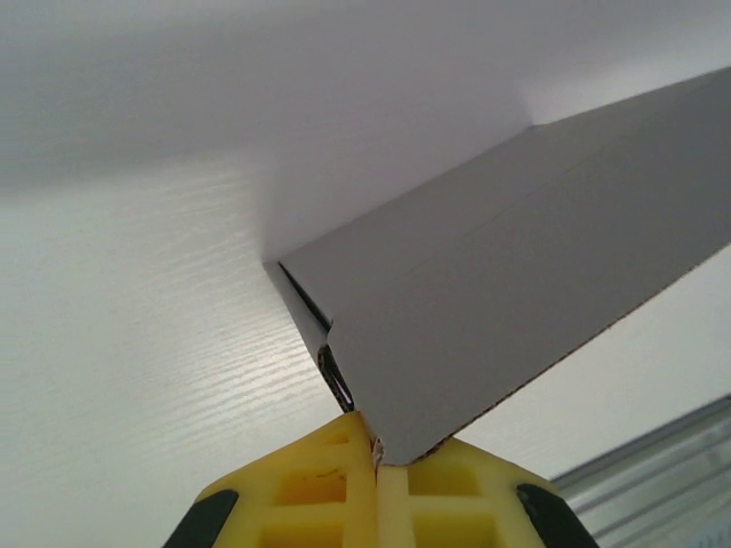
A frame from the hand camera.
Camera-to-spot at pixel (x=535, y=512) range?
I'd estimate 0.057 metres.

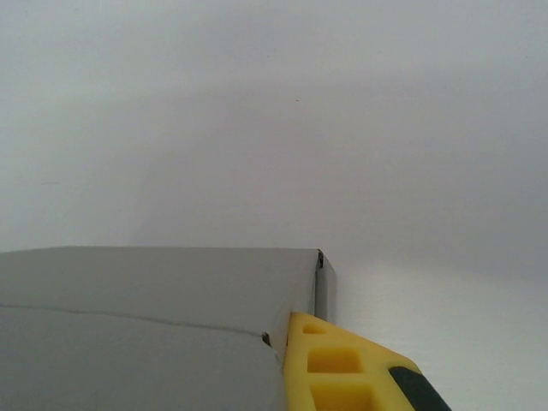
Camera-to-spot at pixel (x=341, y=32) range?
I'd estimate 0.226 metres.

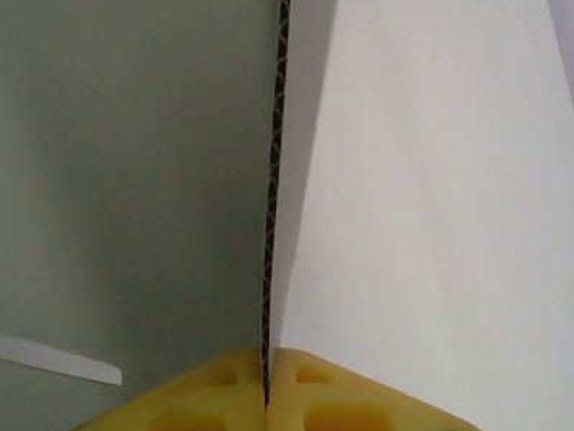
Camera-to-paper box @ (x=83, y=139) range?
I'd estimate 0.164 metres.

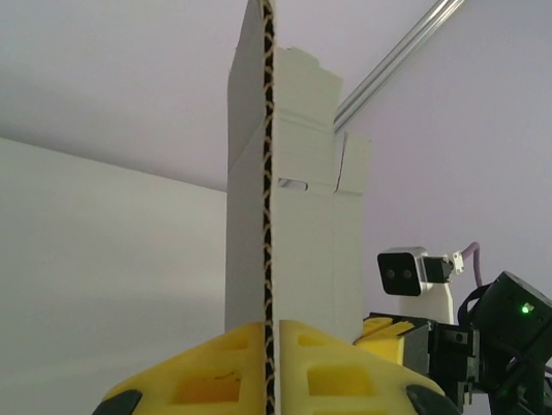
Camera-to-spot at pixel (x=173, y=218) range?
I'd estimate 0.716 metres.

